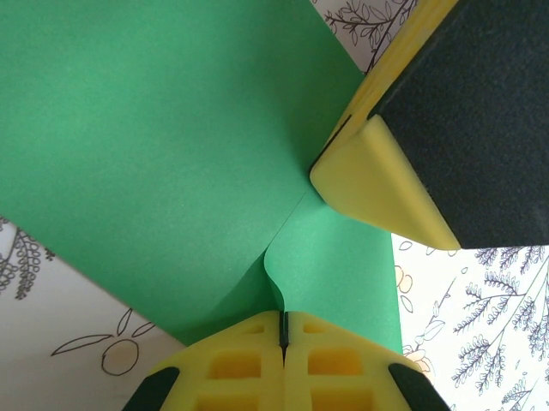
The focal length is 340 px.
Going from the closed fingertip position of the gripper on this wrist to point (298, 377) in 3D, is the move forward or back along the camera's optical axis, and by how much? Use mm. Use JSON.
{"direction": "back", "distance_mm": 33}

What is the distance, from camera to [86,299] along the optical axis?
7.5 cm

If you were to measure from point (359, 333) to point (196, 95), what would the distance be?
0.288ft

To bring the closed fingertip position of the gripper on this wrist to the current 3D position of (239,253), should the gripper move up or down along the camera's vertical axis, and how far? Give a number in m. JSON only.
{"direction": "up", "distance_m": 0.021}

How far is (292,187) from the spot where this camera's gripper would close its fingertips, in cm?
4.0

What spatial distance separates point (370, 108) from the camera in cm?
6.8

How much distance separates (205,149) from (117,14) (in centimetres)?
3.7

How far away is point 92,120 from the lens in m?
0.075

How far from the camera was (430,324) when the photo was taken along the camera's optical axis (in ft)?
0.411

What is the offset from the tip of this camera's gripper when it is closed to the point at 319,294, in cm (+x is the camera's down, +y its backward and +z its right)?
(-0.7, -0.9, 1.1)

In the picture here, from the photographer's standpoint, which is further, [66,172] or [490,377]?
[490,377]

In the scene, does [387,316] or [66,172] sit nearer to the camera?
[66,172]

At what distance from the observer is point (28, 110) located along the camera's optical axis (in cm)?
7.0

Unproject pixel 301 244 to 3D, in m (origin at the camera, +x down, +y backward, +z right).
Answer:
(0.011, -0.099, 0.007)

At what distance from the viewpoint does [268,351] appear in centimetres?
6.9

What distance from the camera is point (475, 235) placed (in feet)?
0.221

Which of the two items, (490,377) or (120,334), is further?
(490,377)

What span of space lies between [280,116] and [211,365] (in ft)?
0.218

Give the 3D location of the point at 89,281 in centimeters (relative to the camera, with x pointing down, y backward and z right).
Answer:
(1.7, -7.5, -4.3)

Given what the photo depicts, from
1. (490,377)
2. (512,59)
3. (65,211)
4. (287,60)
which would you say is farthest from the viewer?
(490,377)

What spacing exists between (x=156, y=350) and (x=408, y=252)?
0.289 ft

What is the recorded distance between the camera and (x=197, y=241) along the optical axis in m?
0.086

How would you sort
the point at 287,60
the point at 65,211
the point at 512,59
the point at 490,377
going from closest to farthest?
1. the point at 512,59
2. the point at 65,211
3. the point at 287,60
4. the point at 490,377

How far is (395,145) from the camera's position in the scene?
0.062m

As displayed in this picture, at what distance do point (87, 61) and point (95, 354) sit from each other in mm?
67

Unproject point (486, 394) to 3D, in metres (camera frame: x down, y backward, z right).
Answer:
(0.081, -0.141, 0.089)

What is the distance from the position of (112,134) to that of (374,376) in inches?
2.96
